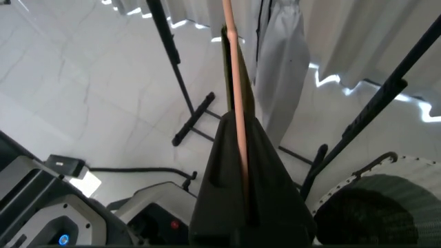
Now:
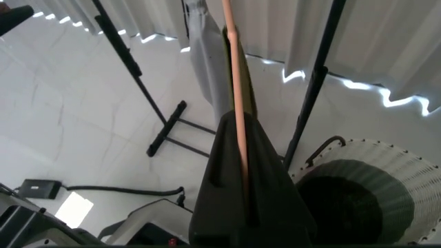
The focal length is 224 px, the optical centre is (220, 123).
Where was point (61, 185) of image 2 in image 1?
[84, 165]
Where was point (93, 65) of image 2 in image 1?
[121, 46]
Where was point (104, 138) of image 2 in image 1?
[129, 121]
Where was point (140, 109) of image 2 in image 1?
[167, 96]
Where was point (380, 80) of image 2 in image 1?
[422, 93]
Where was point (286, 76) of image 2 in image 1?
[320, 79]
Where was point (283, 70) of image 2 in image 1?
[317, 74]
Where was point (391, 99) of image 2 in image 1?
[431, 114]
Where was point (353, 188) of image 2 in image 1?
[386, 203]
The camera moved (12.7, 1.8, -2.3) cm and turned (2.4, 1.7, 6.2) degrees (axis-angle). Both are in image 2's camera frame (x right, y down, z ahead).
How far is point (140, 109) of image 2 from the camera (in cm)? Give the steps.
Match in image 1: (167, 96)
Lens distortion: small
Without the rotation = (167, 96) rotated by (-2.4, -1.7, -6.2) degrees = (158, 112)
Parallax in x = 158 - 140 = 18 px
Pixels from centre = 158 - 220 = -62 px
Depth = (focal length * move right - pixels from centre * move ahead) / parallax = (224 * 12.7 - (-62) * (-2.3)) / 18 = (2844.8 - 142.6) / 18 = 2702.2 / 18 = 150.1 cm
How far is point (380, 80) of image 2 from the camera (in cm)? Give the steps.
Match in image 1: (422, 93)
Lens distortion: small
Without the rotation = (422, 93) rotated by (-2.4, -1.7, -6.2) degrees = (405, 83)
Parallax in x = 405 - 380 = 25 px
Pixels from centre = 405 - 220 = 185 px
Depth = (focal length * move right - pixels from centre * move ahead) / parallax = (224 * 12.7 - 185 * (-2.3)) / 25 = (2844.8 - (-425.5)) / 25 = 3270.3 / 25 = 130.8 cm
